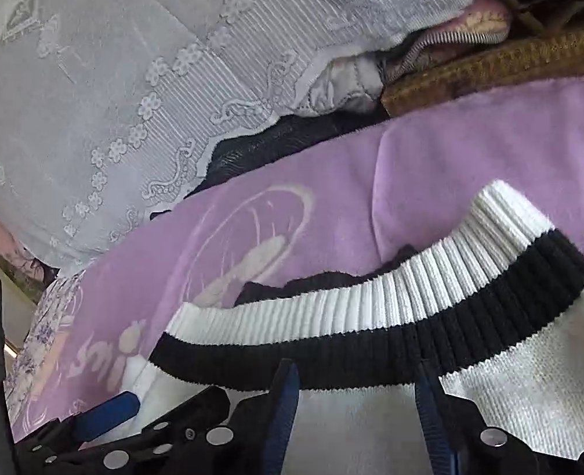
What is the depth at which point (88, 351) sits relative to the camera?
1.232 feet

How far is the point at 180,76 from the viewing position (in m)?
0.468

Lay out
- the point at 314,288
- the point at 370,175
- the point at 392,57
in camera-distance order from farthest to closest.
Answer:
the point at 392,57
the point at 370,175
the point at 314,288

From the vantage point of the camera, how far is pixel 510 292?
0.112m

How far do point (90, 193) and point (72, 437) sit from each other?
632 mm

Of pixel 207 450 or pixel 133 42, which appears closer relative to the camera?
pixel 207 450

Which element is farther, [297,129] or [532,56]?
[297,129]

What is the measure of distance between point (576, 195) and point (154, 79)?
542mm

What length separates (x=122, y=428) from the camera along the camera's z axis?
0.209m

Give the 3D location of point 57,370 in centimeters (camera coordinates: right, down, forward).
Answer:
(-37.7, 18.5, 44.1)

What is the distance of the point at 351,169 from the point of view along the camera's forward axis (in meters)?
0.247

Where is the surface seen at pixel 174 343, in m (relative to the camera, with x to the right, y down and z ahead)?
(-0.086, 0.072, 0.237)

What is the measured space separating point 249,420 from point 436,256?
0.332 ft

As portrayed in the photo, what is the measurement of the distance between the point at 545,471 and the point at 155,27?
1.897 feet

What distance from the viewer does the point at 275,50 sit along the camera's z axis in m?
0.393

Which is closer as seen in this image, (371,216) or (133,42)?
(371,216)

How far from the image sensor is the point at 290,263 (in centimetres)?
22.8

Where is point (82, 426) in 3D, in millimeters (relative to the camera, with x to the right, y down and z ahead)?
(-136, 108, 171)

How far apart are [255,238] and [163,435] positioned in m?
0.178

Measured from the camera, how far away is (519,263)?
0.109m

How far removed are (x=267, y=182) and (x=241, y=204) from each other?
1.35 inches

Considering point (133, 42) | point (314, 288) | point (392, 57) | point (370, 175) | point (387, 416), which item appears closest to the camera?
point (387, 416)

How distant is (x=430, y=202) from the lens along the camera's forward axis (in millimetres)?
175
